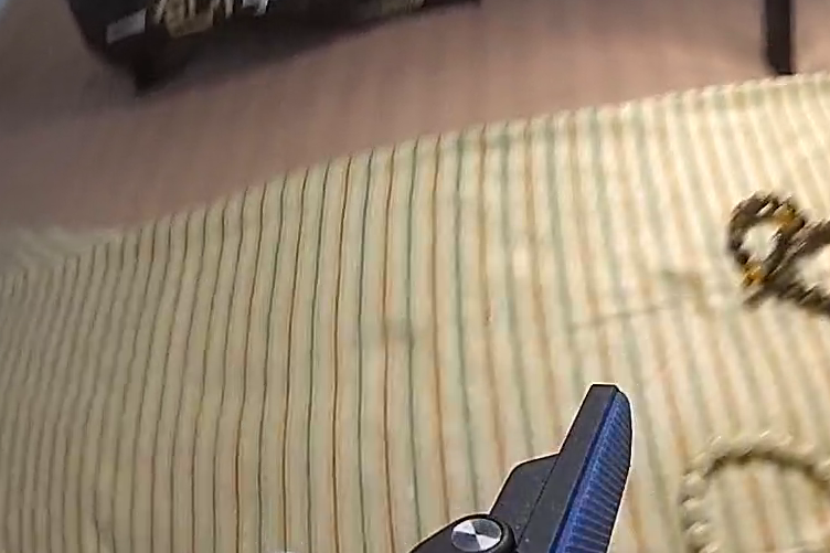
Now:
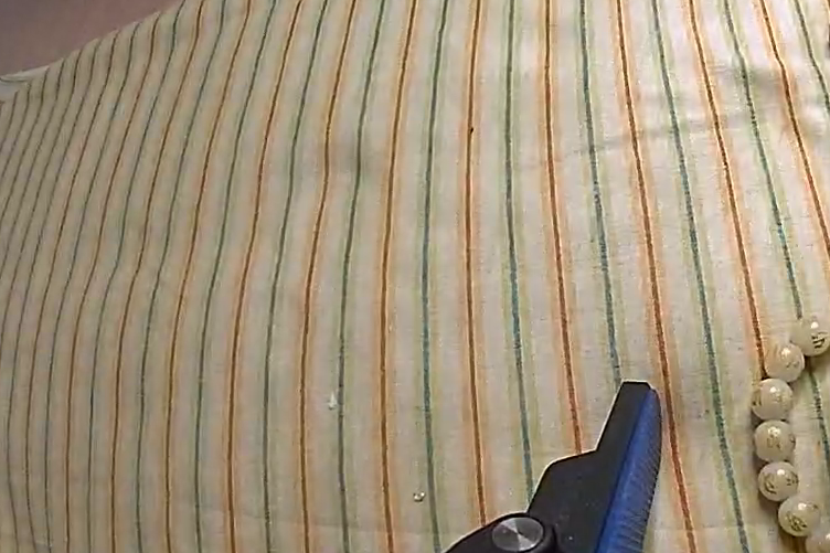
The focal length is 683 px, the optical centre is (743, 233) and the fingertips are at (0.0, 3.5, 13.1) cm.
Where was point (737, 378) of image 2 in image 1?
[671, 473]
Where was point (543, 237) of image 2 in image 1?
[542, 388]
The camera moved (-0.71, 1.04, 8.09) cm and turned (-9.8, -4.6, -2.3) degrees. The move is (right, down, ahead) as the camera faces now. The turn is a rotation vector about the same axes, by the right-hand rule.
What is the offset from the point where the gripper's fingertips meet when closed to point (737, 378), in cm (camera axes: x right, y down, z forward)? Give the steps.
Same point in image 1: (671, 473)
Lens distortion: too large to triangulate
Depth ≈ 12.7 cm
Right of the camera = (x - centre x) · depth / focal length = (737 - 743) · 12.7 / 683 = -0.1 cm
Down from the camera = (y - centre y) · depth / focal length = (378 - 233) · 12.7 / 683 = 2.7 cm
From the fingertips = (right, down, depth) - fingertips = (-0.1, 2.7, 12.7) - (0.0, 3.5, 13.1) = (-0.1, -0.8, -0.4) cm
Between the fingers? yes
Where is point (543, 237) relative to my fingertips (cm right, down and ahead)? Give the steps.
Same point in image 1: (542, 388)
Lens distortion: too large to triangulate
Depth ≈ 13.6 cm
Right of the camera = (x - centre x) · depth / focal length = (543 - 743) · 13.6 / 683 = -4.0 cm
Down from the camera = (y - centre y) · depth / focal length = (237 - 233) · 13.6 / 683 = 0.1 cm
From the fingertips = (right, down, depth) - fingertips = (-4.0, 0.1, 13.6) - (0.0, 3.5, 13.1) = (-4.0, -3.4, 0.5) cm
Between the fingers? no
